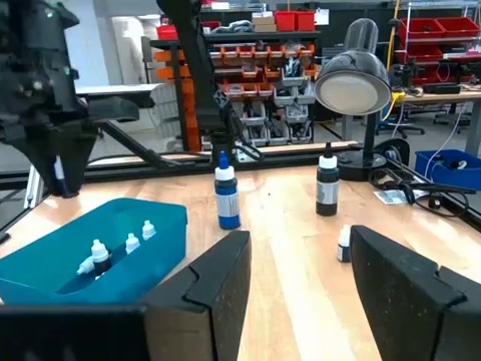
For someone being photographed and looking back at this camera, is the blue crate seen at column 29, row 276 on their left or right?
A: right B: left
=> A
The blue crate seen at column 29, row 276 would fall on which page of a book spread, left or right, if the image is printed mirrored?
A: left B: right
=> B
